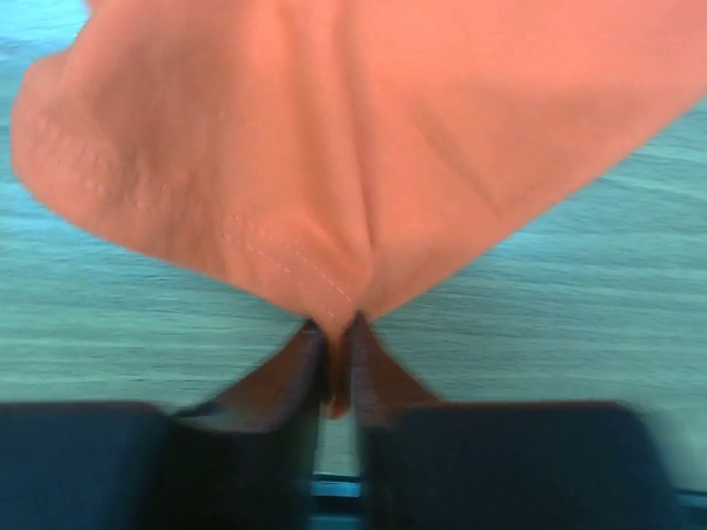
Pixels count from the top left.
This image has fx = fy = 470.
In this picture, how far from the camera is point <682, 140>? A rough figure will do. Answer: About 14cm.
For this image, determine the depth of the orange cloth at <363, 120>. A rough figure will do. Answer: About 13cm.
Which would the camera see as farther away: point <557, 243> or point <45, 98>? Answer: Point <557, 243>.
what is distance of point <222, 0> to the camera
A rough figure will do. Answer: About 12cm.
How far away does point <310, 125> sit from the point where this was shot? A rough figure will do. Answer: About 13cm.
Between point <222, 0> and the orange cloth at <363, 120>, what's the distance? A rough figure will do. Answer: About 5cm.
